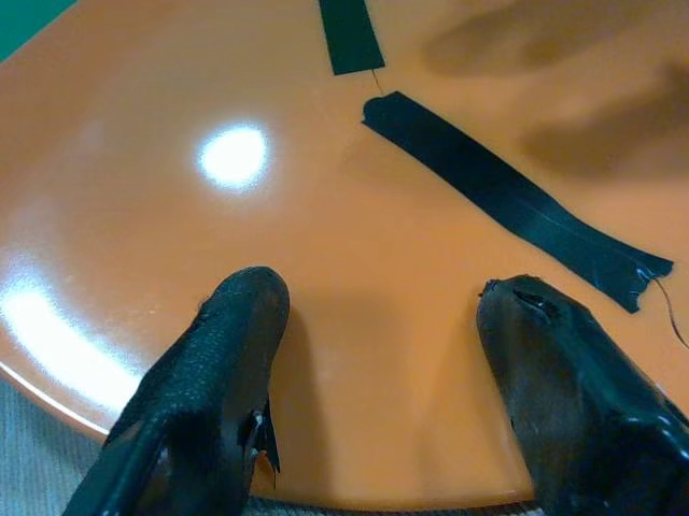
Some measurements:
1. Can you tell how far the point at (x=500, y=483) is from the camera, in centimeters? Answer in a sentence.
Measured from the camera, the point at (x=500, y=483) is 8.7 centimeters away.
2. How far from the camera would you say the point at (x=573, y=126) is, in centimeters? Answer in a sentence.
The point at (x=573, y=126) has a depth from the camera of 13.6 centimeters.
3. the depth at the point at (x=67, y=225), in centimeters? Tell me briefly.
The point at (x=67, y=225) sits 12.7 centimeters from the camera.
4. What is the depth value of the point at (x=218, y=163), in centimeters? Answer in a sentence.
The photo places the point at (x=218, y=163) at a depth of 13.7 centimeters.
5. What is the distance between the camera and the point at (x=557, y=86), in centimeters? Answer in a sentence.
From where the picture was taken, the point at (x=557, y=86) is about 14.5 centimeters away.
